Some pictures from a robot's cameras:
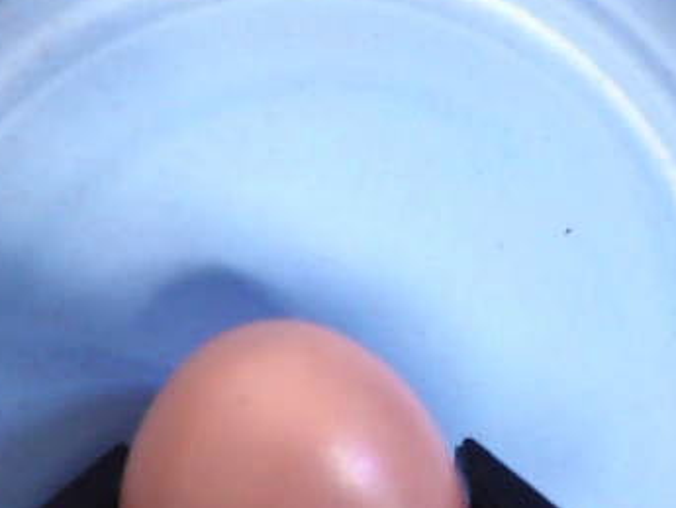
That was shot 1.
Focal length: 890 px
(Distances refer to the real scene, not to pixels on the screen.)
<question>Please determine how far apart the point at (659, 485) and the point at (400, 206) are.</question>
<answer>7.0cm</answer>
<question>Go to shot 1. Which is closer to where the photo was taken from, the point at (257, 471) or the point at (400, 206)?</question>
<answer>The point at (257, 471)</answer>
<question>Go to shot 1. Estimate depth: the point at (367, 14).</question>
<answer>16.0cm</answer>
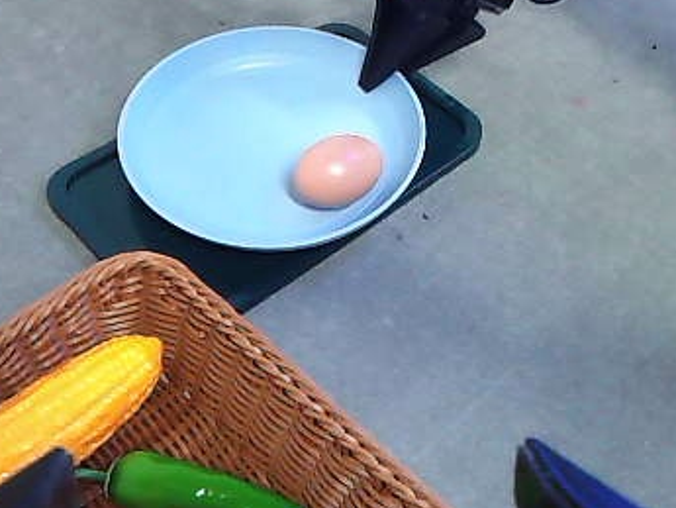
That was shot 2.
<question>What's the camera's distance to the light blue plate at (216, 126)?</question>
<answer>62.0cm</answer>
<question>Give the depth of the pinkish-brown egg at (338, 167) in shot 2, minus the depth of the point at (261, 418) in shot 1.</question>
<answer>45.4cm</answer>
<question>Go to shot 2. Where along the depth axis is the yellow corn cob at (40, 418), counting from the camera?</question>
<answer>42.3cm</answer>
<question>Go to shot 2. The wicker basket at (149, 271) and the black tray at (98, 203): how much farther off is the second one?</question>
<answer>10.3cm</answer>
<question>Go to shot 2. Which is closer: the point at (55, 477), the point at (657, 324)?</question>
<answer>The point at (55, 477)</answer>
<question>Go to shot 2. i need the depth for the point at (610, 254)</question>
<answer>57.2cm</answer>
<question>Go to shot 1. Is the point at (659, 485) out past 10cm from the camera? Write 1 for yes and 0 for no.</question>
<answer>1</answer>
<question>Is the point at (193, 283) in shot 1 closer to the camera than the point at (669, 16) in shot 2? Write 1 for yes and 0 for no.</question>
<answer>1</answer>
